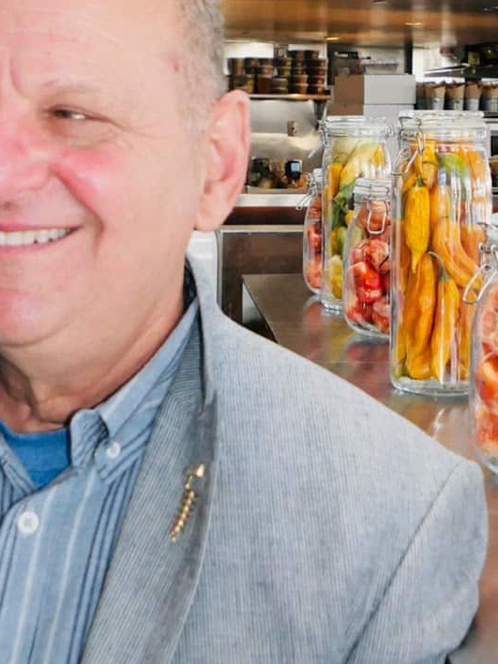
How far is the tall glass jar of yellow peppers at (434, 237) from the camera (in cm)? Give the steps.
Edge pixels: (443, 112), (440, 397)
Real span ≈ 38.6 cm
Span in the image = √((443 − 440)² + (397 − 112)²) = 285 px
Focal length ≈ 1070 px
Depth = focal length × real span ÷ span in the image = 1070 × 38.6 ÷ 285 = 144.9 cm
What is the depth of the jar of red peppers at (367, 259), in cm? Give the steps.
Edge pixels: (369, 179), (367, 336)
Real span ≈ 27.0 cm
Span in the image = √((369 − 367)² + (336 − 179)²) = 157 px
Depth = focal length × real span ÷ span in the image = 1070 × 27.0 ÷ 157 = 184.0 cm
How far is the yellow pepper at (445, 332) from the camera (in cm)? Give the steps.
Edge pixels: (448, 278), (439, 384)
Real span ≈ 14.4 cm
Span in the image = √((448 − 439)² + (384 − 278)²) = 106 px
Depth = focal length × real span ÷ span in the image = 1070 × 14.4 ÷ 106 = 145.4 cm
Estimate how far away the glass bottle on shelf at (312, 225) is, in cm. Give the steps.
Edge pixels: (314, 169), (314, 297)
Real span ≈ 28.5 cm
Span in the image = 297 − 169 = 128 px
Depth = focal length × real span ÷ span in the image = 1070 × 28.5 ÷ 128 = 238.2 cm
